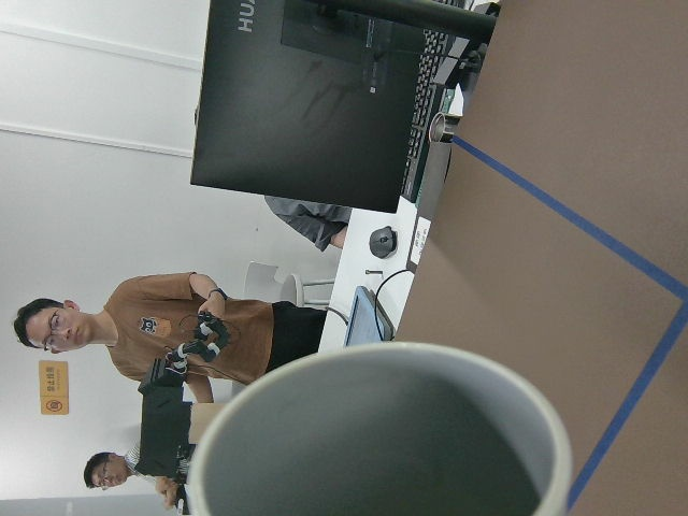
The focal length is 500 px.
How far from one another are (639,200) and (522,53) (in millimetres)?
251

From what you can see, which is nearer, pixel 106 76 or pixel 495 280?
pixel 495 280

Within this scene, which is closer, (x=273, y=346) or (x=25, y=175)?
(x=273, y=346)

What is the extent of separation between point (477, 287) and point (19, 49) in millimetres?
2403

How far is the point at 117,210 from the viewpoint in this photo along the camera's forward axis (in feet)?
8.347

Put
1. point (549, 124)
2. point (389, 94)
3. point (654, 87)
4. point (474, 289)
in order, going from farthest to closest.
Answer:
point (389, 94) → point (474, 289) → point (549, 124) → point (654, 87)

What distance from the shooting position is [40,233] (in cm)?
249.9

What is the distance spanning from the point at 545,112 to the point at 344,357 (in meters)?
0.448

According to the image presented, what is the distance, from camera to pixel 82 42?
2192 mm

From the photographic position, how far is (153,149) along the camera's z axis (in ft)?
8.039

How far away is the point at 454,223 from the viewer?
2.206 ft

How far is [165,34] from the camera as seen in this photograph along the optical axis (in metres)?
2.265

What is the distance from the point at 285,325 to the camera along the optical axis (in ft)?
6.685

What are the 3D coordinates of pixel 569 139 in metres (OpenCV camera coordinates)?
(0.214, -0.112, 0.476)

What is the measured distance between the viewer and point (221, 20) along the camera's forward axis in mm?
666

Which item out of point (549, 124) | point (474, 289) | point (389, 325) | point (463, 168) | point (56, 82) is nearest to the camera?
point (549, 124)

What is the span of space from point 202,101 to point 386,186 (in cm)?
29.4

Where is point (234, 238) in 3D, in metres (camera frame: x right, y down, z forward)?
(-0.616, -0.102, 2.769)

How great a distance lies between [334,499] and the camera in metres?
0.170

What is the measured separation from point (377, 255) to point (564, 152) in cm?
72.3

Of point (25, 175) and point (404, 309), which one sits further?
point (25, 175)

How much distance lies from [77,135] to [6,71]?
374mm

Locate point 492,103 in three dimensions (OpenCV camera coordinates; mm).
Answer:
(180, -187, 608)
